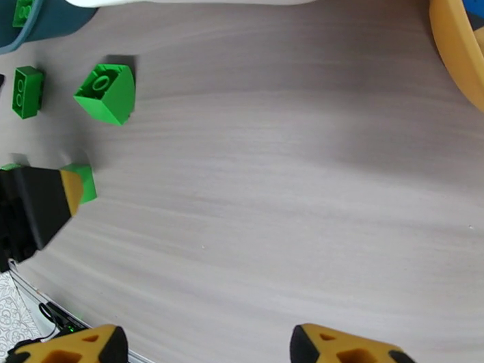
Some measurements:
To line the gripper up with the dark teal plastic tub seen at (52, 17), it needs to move 10.8 centimeters left.
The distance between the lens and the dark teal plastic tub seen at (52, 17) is 13.7 centimeters.
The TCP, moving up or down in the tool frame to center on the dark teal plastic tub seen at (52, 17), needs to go 12.9 centimeters up.
